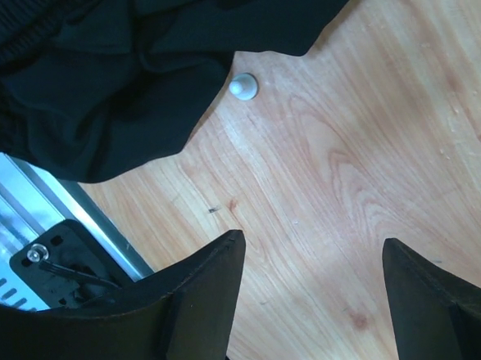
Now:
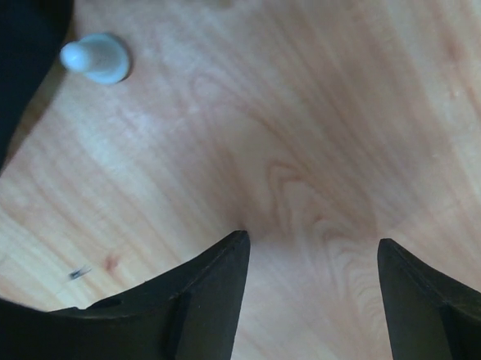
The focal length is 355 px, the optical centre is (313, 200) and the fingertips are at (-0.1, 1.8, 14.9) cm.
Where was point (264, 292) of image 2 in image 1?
[321, 236]
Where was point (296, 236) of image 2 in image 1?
[344, 199]
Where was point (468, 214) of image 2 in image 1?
[467, 196]
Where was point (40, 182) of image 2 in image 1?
[202, 153]
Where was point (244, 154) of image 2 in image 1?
[316, 144]
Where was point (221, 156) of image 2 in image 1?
[302, 144]
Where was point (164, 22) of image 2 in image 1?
[278, 67]
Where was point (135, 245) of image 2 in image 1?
[247, 195]
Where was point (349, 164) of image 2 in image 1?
[382, 154]
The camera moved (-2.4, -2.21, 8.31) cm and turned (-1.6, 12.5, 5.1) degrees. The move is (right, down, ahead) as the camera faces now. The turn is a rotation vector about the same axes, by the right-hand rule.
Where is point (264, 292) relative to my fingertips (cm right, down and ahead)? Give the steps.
In image 1: (321, 236)
Lens distortion: small
With the camera's turn undone = (321, 236) rotated by (1.6, -12.5, -5.1) degrees = (246, 229)
Disparity in y = 229 − 292 = -63 px
Pixels from centre = 229 − 200 = 29 px
Depth = (focal length × move down − pixels from centre × move ahead) ÷ disparity = (355 × (-2.21) − 29 × 8.31) ÷ (-63) = (-784.55 − 240.99) ÷ (-63) = -1025.54 ÷ (-63) = 16.3 cm
Right of the camera = (x − centre x) × depth ÷ focal length = (264 − 313) × 16.3 ÷ 355 = -2.2 cm
Down from the camera = (y − centre y) × depth ÷ focal length = (292 − 200) × 16.3 ÷ 355 = 4.2 cm
From the fingertips = (right, down, depth) − fingertips = (-2.2, 4.2, 16.3) − (-0.1, 1.8, 14.9) = (-2.1, 2.4, 1.4) cm
Would the fingertips close on that exact spot? no
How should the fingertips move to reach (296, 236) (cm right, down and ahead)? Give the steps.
In image 1: (344, 199)
Lens distortion: small
With the camera's turn undone = (344, 199) rotated by (1.6, -12.5, -5.1) degrees = (266, 190)
Disparity in y = 190 − 236 = -46 px
Pixels from centre = 190 − 200 = -10 px
Depth = (focal length × move down − pixels from centre × move ahead) ÷ disparity = (355 × (-2.21) − (-10) × 8.31) ÷ (-46) = (-784.55 − (-83.1)) ÷ (-46) = -701.45 ÷ (-46) = 15.2 cm
Right of the camera = (x − centre x) × depth ÷ focal length = (296 − 313) × 15.2 ÷ 355 = -0.7 cm
Down from the camera = (y − centre y) × depth ÷ focal length = (236 − 200) × 15.2 ÷ 355 = 1.5 cm
From the fingertips = (right, down, depth) − fingertips = (-0.7, 1.5, 15.2) − (-0.1, 1.8, 14.9) = (-0.6, -0.3, 0.3) cm
Would the fingertips close on that exact spot? yes
